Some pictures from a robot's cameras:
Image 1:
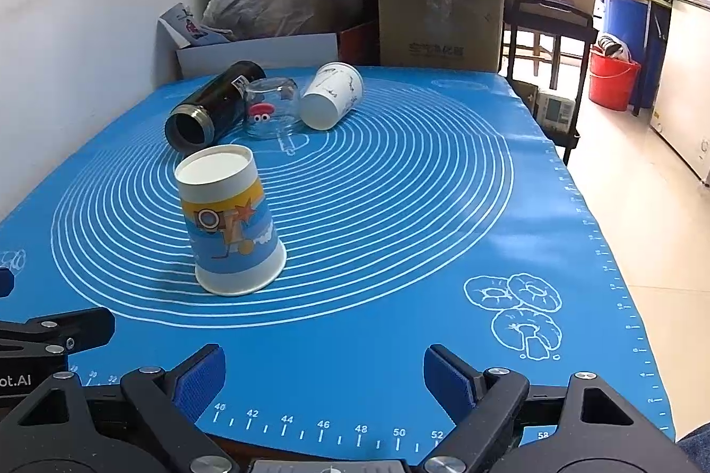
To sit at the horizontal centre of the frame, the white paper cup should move right.
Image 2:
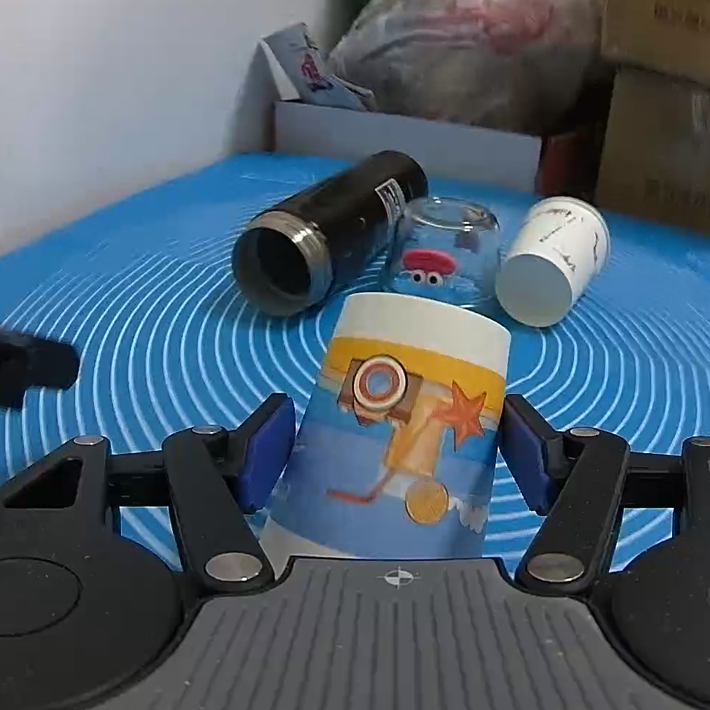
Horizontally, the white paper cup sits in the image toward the right.
